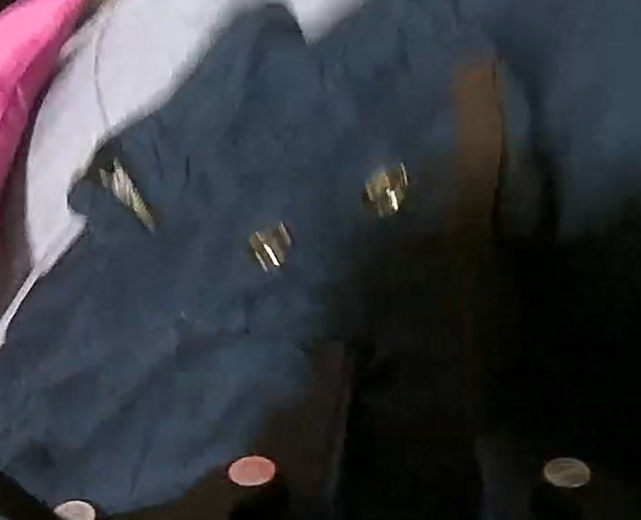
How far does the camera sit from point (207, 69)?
29.9cm

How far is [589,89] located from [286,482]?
0.126 metres

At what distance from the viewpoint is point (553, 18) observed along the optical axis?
0.158m

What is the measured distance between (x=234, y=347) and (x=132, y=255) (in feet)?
0.371

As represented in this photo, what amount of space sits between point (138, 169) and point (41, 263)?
0.985 ft

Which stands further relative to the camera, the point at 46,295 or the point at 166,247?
the point at 46,295

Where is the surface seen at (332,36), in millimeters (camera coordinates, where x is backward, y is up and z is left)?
(-240, 95, -4)

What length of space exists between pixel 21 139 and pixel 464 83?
1.666 ft

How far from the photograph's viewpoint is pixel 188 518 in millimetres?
76

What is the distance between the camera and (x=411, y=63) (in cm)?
20.5

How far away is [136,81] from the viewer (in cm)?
48.0

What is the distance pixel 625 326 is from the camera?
0.123 meters

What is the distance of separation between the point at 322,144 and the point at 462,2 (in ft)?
0.246

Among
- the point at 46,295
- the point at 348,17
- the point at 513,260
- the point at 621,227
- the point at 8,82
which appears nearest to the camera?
the point at 621,227

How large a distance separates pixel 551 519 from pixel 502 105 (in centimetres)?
12.3

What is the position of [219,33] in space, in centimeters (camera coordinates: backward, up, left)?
(-30.3, 12.1, 5.7)

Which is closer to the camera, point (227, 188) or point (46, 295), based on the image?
point (227, 188)

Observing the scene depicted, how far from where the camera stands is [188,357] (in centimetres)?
22.1

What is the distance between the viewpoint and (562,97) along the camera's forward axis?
15.0cm

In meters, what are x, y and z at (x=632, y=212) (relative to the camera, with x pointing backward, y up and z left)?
(-0.129, 0.010, -0.075)

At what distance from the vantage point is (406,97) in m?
0.201

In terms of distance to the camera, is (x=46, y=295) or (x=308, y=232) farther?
(x=46, y=295)

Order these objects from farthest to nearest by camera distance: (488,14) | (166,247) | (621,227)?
(166,247)
(488,14)
(621,227)
